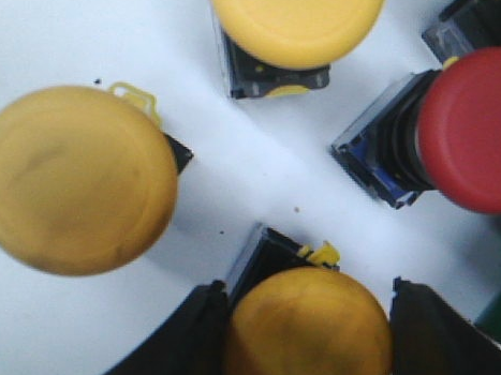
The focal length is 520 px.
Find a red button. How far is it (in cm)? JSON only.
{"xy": [497, 114], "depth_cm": 11.9}
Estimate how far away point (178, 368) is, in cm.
8.5
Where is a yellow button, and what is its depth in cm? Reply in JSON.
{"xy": [297, 17], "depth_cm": 10.9}
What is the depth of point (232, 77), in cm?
15.5
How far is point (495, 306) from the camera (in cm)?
14.2
